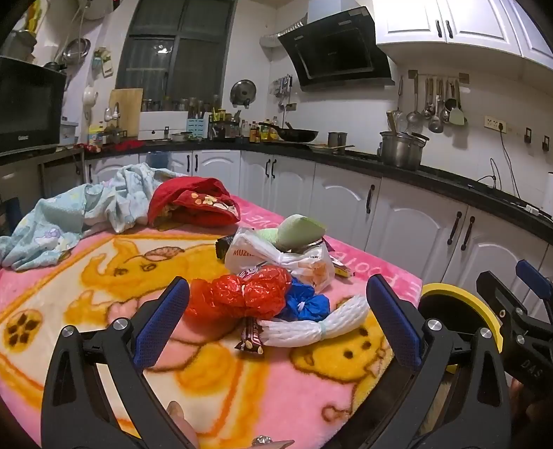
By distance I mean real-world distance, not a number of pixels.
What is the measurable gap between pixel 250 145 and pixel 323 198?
806mm

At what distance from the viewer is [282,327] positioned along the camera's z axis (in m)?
0.200

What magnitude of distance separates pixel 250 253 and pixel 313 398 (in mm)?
217

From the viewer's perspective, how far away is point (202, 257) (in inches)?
15.04

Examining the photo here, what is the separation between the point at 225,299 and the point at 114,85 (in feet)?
7.379

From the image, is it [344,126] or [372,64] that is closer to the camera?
[372,64]

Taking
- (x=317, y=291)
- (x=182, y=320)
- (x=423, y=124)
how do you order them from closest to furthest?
1. (x=182, y=320)
2. (x=317, y=291)
3. (x=423, y=124)

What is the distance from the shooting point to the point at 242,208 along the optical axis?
672 millimetres

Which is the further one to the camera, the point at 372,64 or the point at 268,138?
the point at 268,138

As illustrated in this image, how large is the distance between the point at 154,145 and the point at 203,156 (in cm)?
39.8

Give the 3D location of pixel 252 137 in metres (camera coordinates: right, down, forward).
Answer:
(-0.250, -0.907, 2.135)

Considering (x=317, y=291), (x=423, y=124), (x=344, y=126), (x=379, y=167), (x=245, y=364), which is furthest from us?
(x=344, y=126)

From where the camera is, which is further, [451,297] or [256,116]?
[256,116]

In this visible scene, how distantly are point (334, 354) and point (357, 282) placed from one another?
0.544ft

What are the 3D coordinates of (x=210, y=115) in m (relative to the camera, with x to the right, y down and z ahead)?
(-0.664, -1.098, 1.922)

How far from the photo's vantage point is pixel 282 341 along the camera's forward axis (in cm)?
19.6

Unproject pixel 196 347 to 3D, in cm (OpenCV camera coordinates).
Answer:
(-8.9, 13.8, 20.1)

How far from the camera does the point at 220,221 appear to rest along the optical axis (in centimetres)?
48.0

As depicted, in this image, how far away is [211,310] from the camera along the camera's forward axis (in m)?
0.212

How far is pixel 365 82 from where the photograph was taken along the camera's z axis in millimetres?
1189

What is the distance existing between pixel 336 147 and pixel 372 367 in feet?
3.852

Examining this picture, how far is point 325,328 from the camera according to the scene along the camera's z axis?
22.1cm

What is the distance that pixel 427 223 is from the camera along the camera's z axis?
2.232 feet
